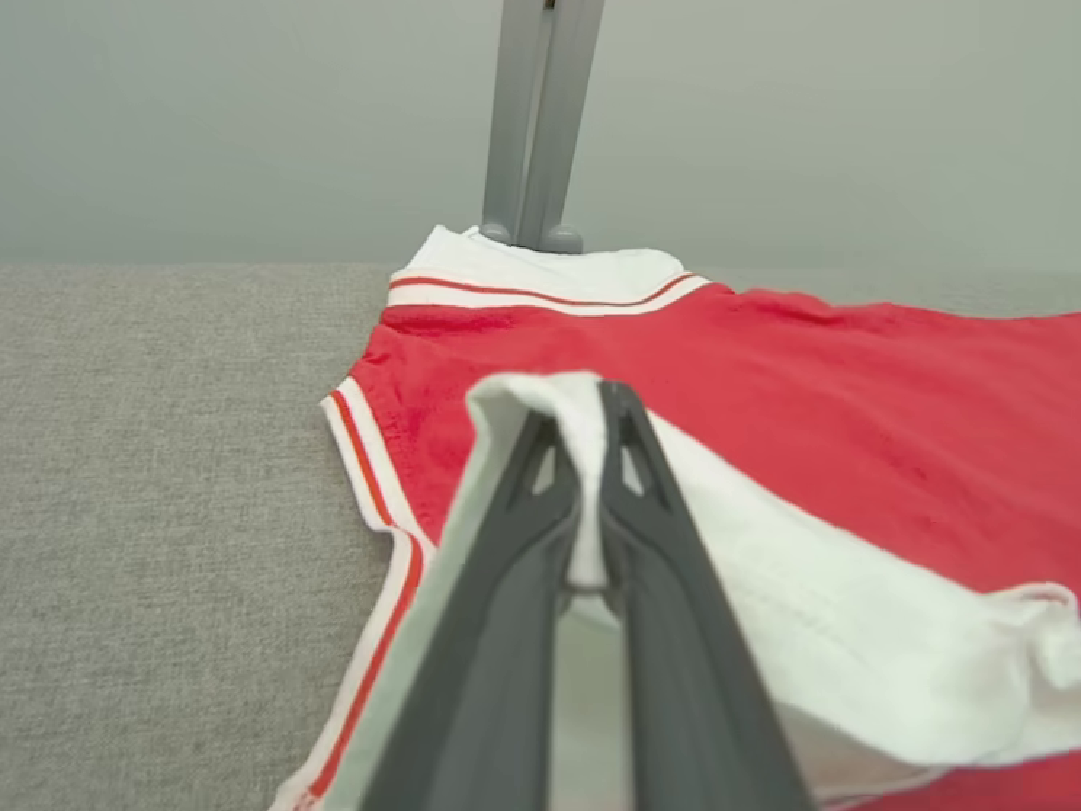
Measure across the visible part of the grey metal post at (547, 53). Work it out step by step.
True size ≈ 7.6 cm
Opposite edges: (499, 48), (591, 59)
Size in the image = √((591 - 499)² + (59 - 48)²) = 93 px
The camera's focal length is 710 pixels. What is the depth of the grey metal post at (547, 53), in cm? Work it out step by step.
Depth = focal length × true size / size in the image = 710 × 7.6 / 93 = 58.0 cm
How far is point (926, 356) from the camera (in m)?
0.327
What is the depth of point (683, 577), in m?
0.072
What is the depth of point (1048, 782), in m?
0.177
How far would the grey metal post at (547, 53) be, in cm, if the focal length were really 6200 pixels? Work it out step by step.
Depth = focal length × true size / size in the image = 6200 × 7.6 / 93 = 506.7 cm
